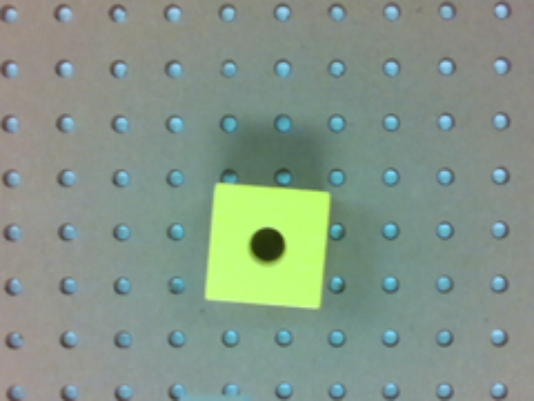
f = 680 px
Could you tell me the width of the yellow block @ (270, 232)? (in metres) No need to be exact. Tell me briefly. 0.05m or so.
